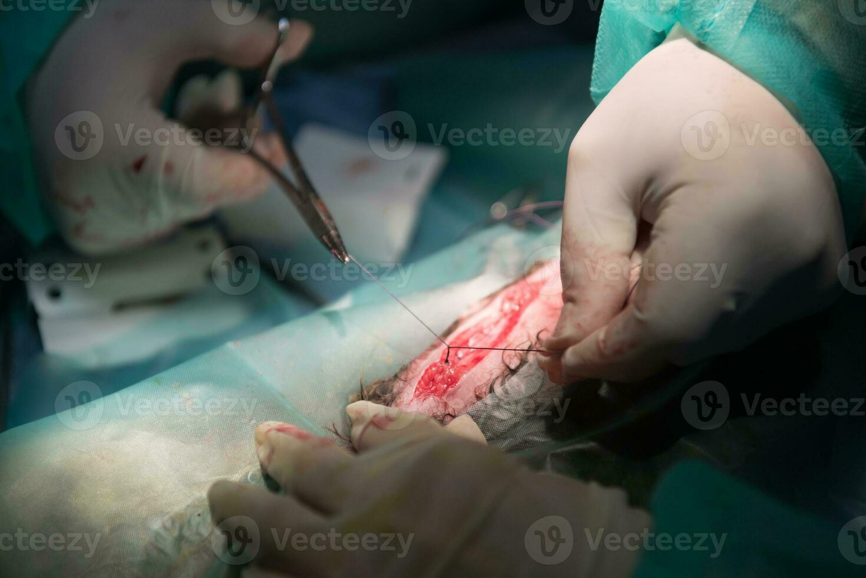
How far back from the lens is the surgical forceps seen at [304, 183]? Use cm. around 33.5 cm
